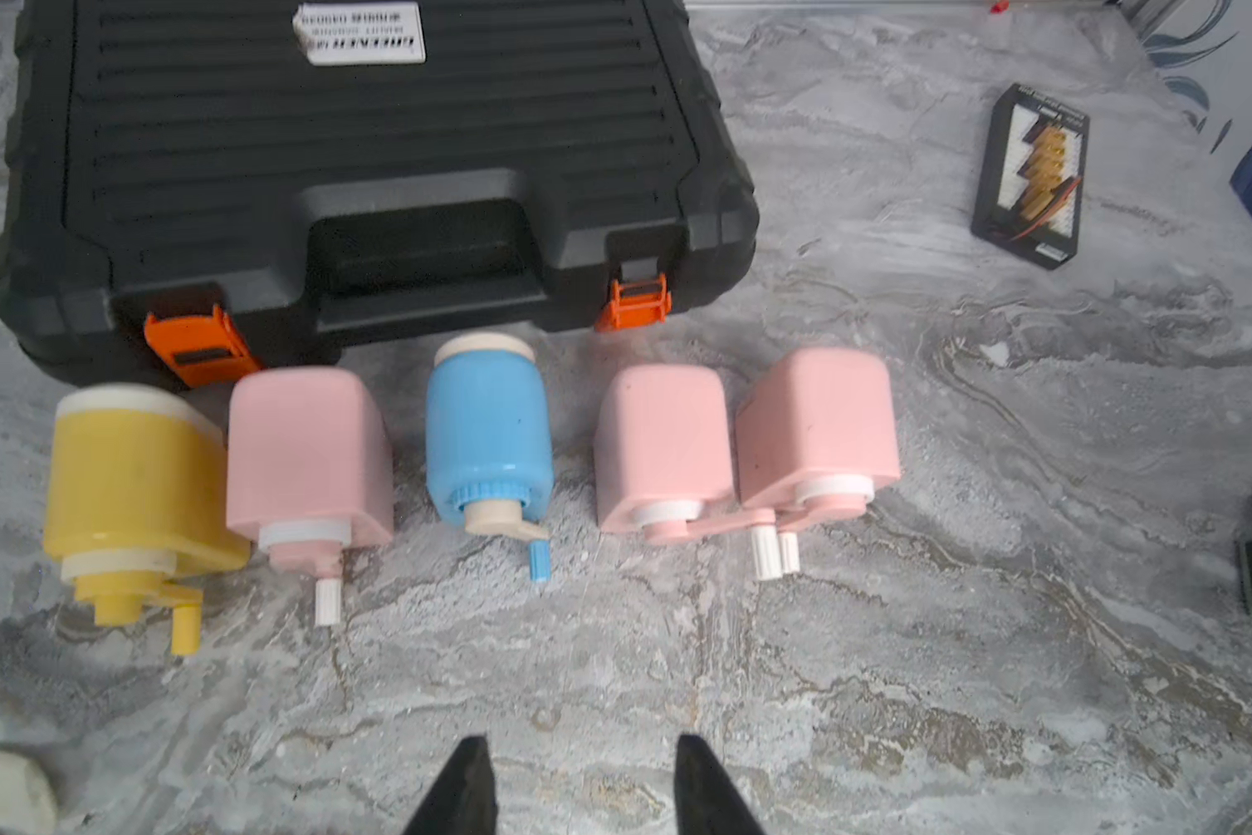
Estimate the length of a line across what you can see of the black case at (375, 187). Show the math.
True span ≈ 35.8 cm
Edges: (7, 187), (755, 187)
Span in the image = 755 - 7 = 748 px
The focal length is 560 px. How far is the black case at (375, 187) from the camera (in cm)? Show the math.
Depth = focal length * true span / span in the image = 560 * 35.8 / 748 = 26.8 cm
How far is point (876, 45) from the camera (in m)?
0.469
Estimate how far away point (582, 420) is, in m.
0.329
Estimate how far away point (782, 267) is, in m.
0.383
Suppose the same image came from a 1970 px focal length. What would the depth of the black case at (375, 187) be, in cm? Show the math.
Depth = focal length * true span / span in the image = 1970 * 35.8 / 748 = 94.3 cm
